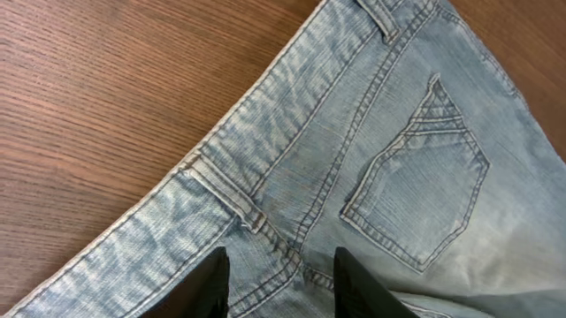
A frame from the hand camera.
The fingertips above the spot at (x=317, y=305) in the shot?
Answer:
yes
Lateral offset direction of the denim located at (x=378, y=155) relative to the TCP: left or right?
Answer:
right
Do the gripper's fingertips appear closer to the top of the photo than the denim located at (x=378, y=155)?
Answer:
no
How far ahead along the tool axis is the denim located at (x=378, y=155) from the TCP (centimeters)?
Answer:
12.5 centimeters
